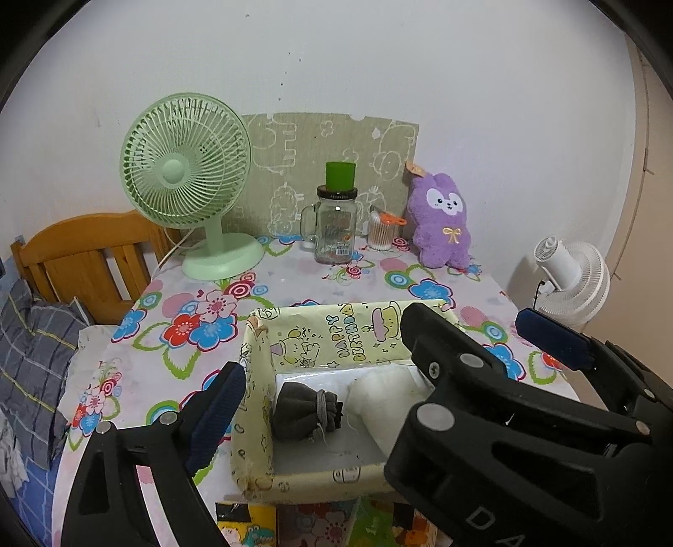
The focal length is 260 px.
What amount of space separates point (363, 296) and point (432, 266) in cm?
18.1

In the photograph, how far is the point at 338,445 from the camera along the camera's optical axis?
0.703 ft

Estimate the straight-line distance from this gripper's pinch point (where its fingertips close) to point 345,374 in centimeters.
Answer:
15.2

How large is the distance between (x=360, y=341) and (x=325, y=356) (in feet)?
0.125

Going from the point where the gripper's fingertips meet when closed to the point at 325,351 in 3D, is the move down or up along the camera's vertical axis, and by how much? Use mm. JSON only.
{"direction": "down", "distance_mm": 23}

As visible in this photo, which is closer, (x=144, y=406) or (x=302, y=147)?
(x=144, y=406)

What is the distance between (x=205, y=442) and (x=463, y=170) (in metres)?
0.683

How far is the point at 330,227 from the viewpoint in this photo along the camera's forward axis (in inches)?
17.50

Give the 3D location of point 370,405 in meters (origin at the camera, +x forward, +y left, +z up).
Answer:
(0.218, -0.028, -0.101)

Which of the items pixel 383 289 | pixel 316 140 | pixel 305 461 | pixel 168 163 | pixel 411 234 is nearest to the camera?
pixel 305 461

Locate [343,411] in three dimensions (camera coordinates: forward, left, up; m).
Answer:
(0.237, -0.004, -0.115)

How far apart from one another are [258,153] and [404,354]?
482 millimetres

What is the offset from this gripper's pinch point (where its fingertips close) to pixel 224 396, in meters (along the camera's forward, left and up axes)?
(-0.043, 0.044, -0.004)

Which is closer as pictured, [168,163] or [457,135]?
[168,163]

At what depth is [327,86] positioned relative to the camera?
0.402 m

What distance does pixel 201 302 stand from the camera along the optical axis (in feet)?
1.238

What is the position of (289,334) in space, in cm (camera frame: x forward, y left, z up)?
(24.1, 4.7, -3.9)

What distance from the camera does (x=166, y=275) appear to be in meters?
0.435

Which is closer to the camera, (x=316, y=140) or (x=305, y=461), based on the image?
(x=305, y=461)

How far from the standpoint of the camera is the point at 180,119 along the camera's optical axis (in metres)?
0.234

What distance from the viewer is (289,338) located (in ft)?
0.799

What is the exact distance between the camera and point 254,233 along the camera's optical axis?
0.586m

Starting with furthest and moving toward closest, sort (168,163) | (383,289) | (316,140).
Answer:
(316,140) → (383,289) → (168,163)

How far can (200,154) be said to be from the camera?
27.1 centimetres

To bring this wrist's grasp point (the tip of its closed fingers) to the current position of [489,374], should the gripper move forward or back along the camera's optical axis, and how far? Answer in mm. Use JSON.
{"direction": "back", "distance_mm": 73}

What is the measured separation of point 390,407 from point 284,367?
0.385 feet

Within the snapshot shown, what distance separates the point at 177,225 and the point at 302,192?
288 millimetres
